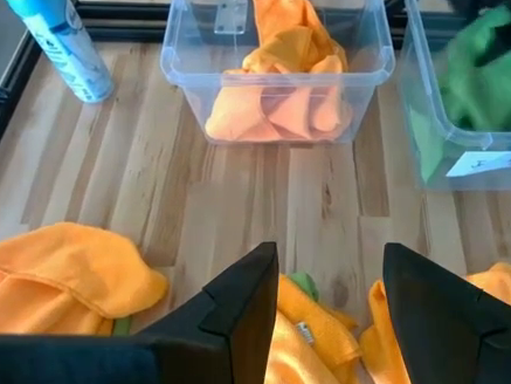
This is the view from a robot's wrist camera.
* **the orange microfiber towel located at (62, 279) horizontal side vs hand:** left
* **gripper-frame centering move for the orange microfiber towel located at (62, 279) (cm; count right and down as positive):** (-26, 16)
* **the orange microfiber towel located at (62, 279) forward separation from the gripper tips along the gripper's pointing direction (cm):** 24
